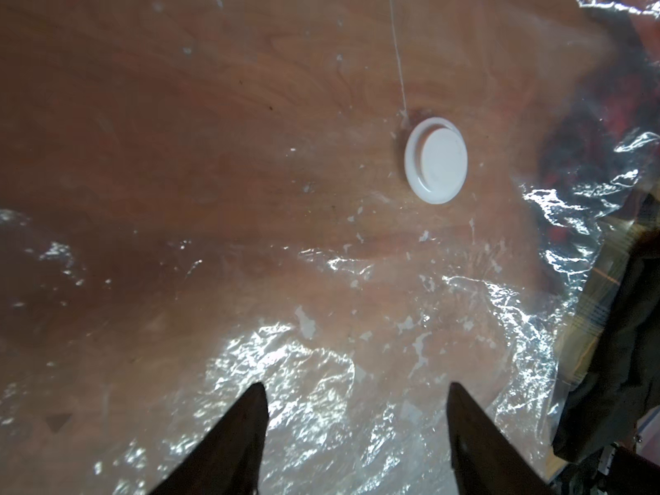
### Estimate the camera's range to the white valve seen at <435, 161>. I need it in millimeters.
188 millimeters

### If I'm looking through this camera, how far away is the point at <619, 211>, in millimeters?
209 millimeters

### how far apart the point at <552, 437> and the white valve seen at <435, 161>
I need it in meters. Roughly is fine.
0.32 meters

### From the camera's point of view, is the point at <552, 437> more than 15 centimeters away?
yes

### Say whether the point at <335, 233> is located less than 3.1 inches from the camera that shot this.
no

